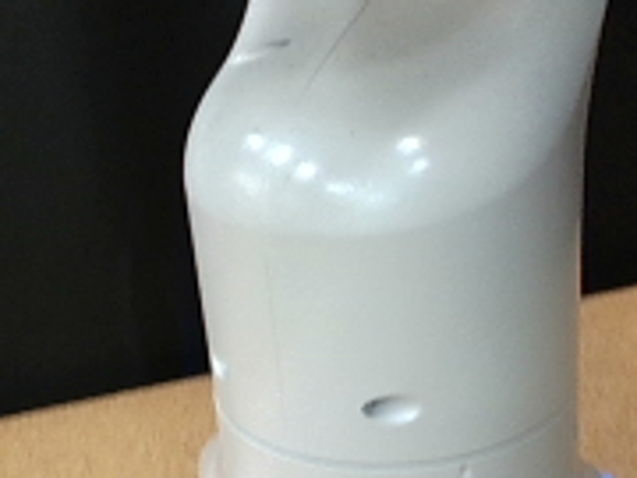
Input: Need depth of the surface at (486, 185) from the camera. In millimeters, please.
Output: About 262mm from the camera.
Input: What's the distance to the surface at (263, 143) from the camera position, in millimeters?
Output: I'd say 275mm.
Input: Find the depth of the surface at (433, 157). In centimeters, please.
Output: Approximately 26.0cm.
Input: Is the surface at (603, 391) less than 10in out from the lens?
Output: no
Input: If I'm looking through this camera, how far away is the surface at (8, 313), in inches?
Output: It's roughly 24.2in from the lens.
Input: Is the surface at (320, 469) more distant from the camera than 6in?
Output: yes
